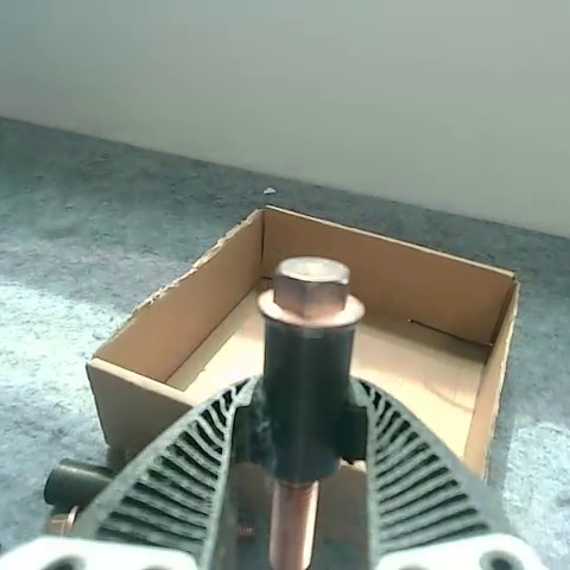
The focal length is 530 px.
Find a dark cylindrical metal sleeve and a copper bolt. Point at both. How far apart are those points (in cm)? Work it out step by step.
Dark cylindrical metal sleeve: pixel (75, 483), depth ≈ 20.8 cm
Copper bolt: pixel (293, 504), depth ≈ 12.3 cm
Offset in the image plane ≈ 9.5 cm
Depth offset = 20.8 − 12.3 = 8.5 cm
Distance = √(offset in the image plane² + depth offset²) = √(9.5² + 8.5²) = 12.7 cm
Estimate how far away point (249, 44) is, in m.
0.427
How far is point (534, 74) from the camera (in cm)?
38.6
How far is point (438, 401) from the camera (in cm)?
27.8
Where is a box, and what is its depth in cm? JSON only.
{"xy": [434, 333], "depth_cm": 32.1}
